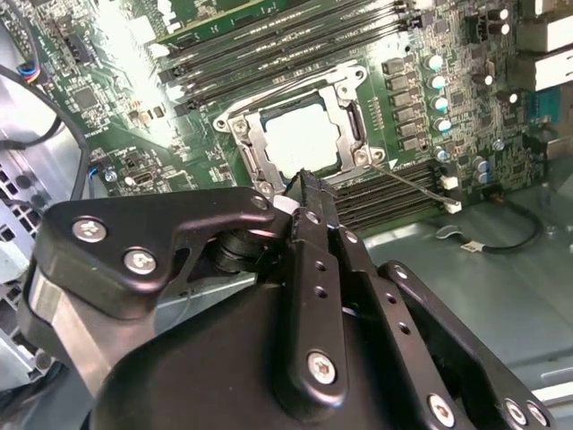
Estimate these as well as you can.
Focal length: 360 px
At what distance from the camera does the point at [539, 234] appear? 8.6 inches
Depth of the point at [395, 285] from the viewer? 4.0 inches
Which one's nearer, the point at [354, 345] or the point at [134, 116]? the point at [354, 345]
